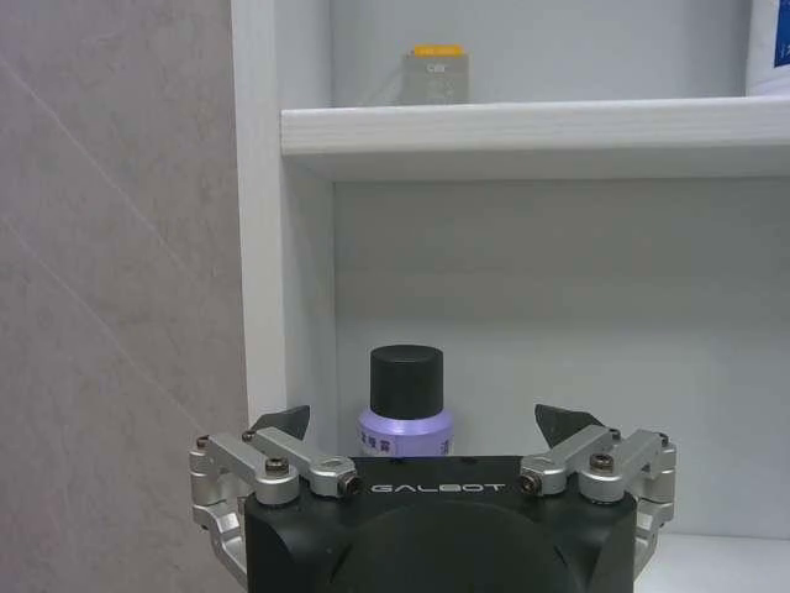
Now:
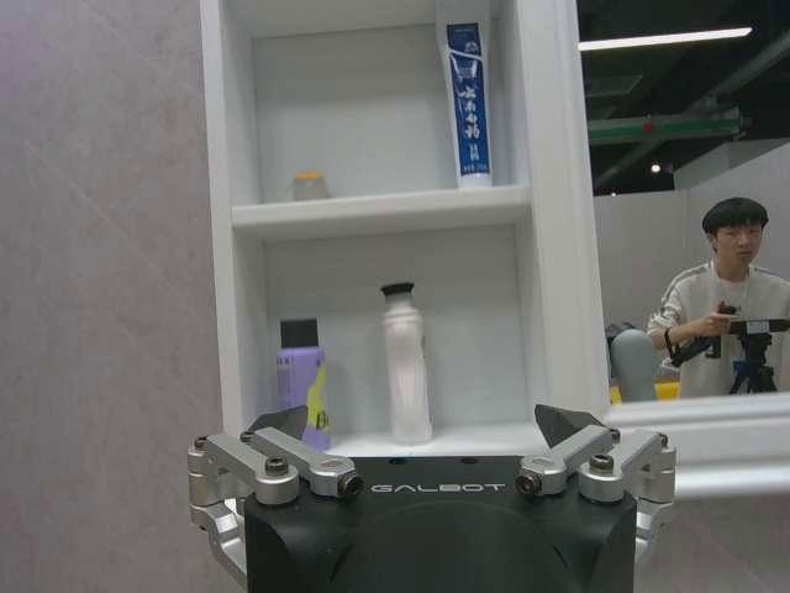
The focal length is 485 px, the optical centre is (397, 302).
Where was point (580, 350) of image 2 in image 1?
out of view
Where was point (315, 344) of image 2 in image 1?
[435, 406]
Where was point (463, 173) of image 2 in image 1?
[777, 63]
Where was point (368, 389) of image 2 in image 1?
[498, 454]
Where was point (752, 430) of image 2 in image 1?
out of view
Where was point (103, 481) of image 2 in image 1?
[69, 543]
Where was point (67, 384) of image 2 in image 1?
[10, 395]
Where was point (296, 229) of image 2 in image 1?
[410, 168]
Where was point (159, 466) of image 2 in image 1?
[154, 532]
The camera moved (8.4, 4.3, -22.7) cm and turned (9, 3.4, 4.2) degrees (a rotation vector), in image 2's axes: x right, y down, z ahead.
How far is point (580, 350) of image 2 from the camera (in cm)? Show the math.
In image 1: out of view, so can't triangulate
Depth by eye ≈ 38.7 cm
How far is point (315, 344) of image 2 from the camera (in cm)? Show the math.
In image 1: (435, 406)
Lens distortion: small
With the camera's turn undone = (435, 406) rotated by (-9, -3.4, -4.2) degrees = (418, 486)
Shift in y = 486 - 344 = 142 px
Pixels from centre = 486 - 302 = 184 px
Depth = (focal length × move down - pixels from centre × move ahead) / shift = (485 × 4.3 - 184 × (-22.7)) / 142 = (2085.5 - (-4176.8)) / 142 = 6262.3 / 142 = 44.1 cm
